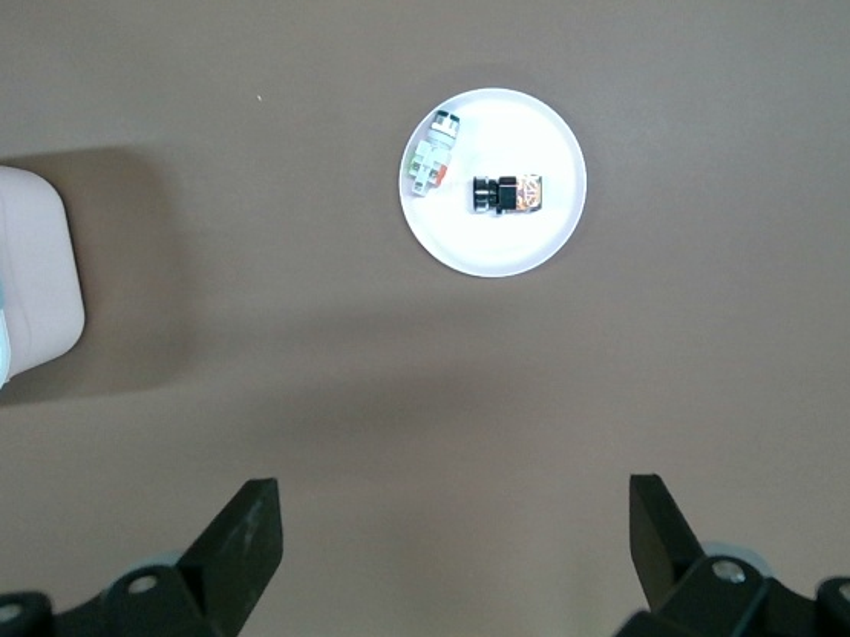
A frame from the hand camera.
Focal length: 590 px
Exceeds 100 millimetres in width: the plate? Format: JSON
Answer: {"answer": true}
